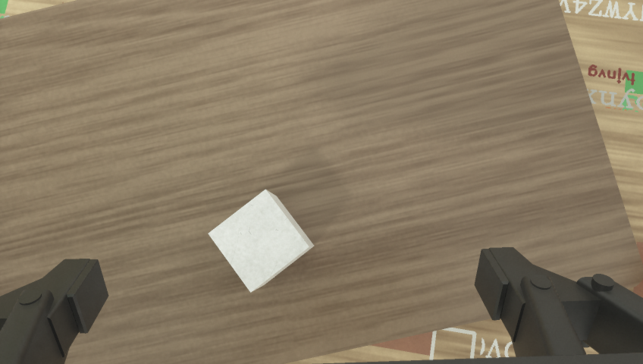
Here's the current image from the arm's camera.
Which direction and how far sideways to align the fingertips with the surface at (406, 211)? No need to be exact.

right: 5 centimeters

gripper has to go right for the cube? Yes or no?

no

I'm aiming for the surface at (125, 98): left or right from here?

left

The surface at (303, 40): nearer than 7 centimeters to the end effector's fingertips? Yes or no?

no

